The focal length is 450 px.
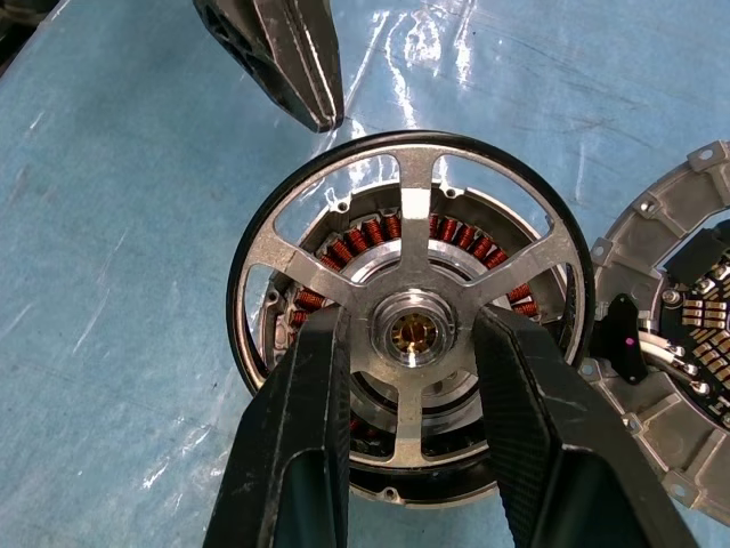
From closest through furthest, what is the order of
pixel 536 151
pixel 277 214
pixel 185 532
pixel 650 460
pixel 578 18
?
pixel 277 214 → pixel 650 460 → pixel 185 532 → pixel 536 151 → pixel 578 18

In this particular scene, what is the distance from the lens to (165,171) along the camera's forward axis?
173 millimetres

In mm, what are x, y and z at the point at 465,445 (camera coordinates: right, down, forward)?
(25, 41, 108)

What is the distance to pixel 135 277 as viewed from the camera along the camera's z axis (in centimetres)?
16.0

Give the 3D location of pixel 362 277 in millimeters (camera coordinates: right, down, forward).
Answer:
(0, 1, 110)

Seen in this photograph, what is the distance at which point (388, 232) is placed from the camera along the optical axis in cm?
11.8

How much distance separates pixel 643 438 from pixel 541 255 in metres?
0.063

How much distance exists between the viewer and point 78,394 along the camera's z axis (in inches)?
5.78

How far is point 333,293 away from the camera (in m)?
0.093

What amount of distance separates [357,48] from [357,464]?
0.566ft

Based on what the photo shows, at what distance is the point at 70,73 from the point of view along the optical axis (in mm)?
181

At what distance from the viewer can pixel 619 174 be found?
194 millimetres

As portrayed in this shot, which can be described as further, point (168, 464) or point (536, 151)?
point (536, 151)

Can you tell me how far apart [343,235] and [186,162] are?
90 millimetres

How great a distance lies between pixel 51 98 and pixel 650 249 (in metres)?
0.219

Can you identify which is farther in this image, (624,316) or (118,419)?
(118,419)

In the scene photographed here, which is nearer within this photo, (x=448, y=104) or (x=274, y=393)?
(x=274, y=393)

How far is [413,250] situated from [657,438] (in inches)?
3.23

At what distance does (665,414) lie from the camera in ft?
0.370

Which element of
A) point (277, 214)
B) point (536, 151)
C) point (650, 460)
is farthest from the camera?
point (536, 151)

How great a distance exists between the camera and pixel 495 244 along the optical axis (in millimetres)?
125

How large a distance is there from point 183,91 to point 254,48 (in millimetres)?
98

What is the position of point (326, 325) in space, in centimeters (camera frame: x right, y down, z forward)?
(-0.6, 1.0, 8.6)
